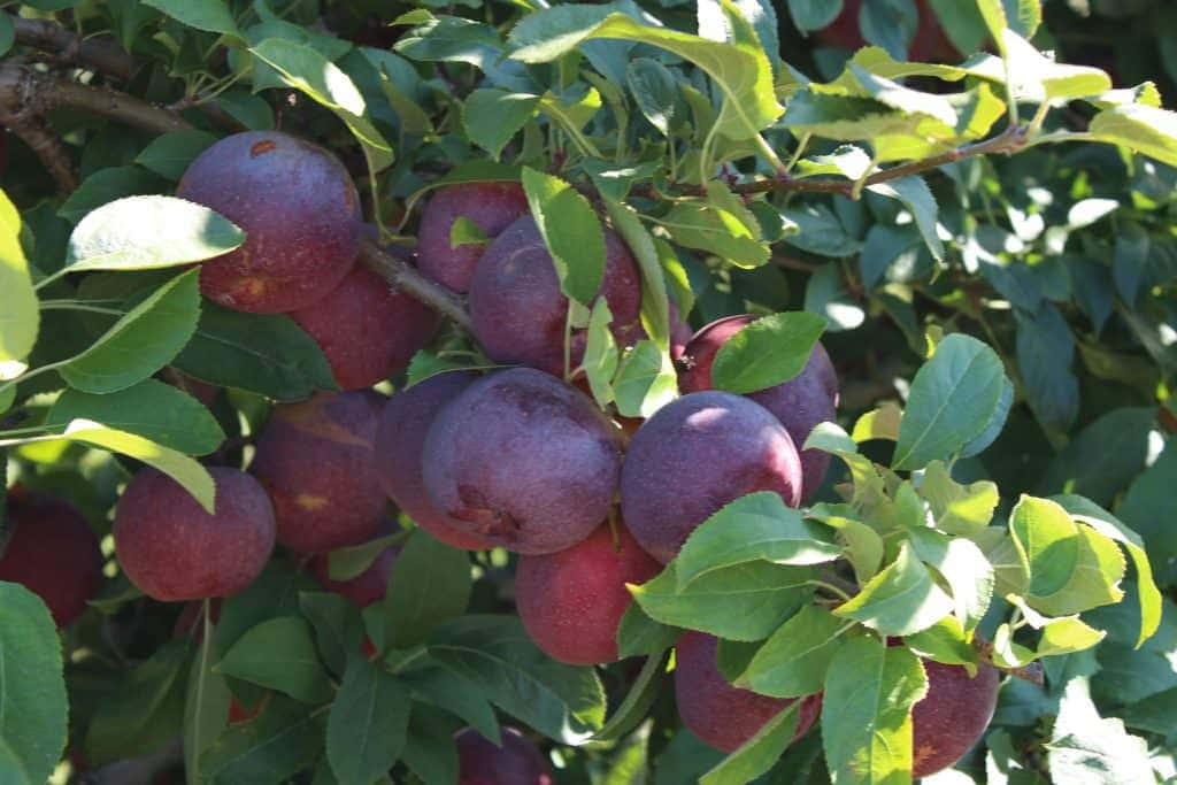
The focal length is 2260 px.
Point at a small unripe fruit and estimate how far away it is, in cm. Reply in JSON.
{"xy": [193, 536], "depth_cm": 104.6}
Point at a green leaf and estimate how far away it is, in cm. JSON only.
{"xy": [137, 452], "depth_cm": 80.6}
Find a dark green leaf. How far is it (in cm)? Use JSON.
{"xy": [729, 599], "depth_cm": 82.5}
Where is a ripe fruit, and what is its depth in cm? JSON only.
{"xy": [523, 462], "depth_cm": 86.1}
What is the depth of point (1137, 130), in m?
0.820
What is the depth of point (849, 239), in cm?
122.8
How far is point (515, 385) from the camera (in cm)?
88.1
